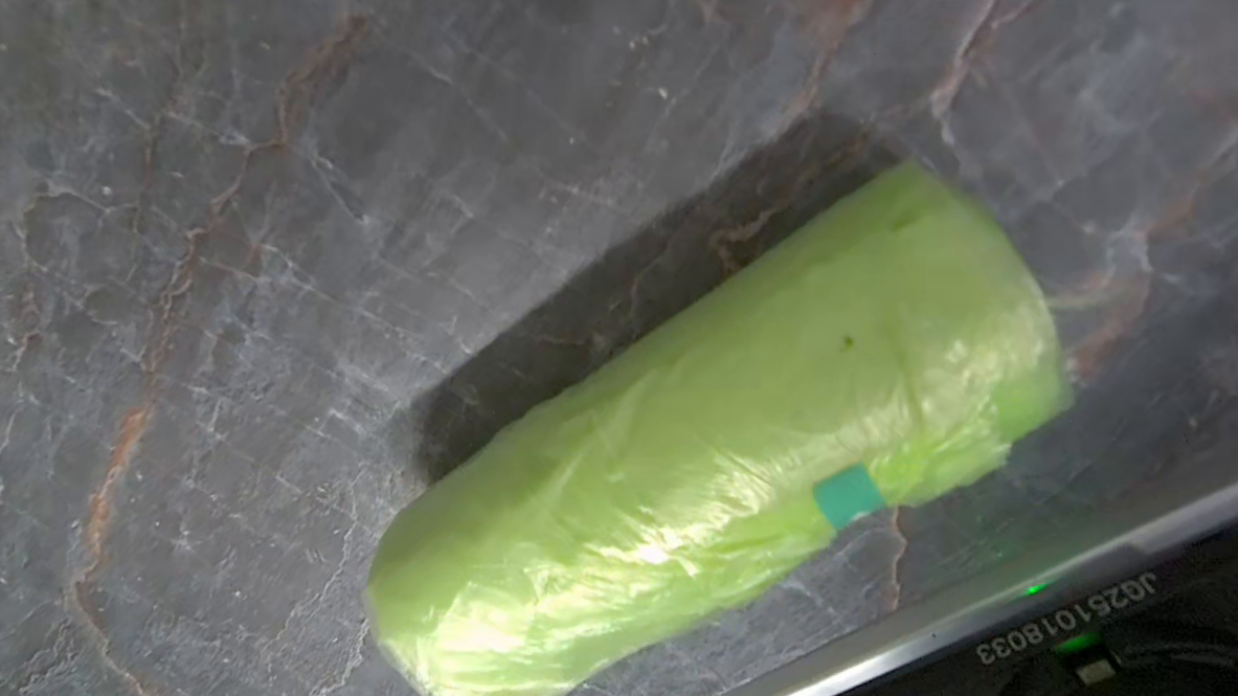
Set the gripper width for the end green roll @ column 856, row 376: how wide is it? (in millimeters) 53 mm
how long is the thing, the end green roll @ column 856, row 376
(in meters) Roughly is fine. 0.14 m
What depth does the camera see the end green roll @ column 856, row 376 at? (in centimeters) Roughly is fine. 12 cm
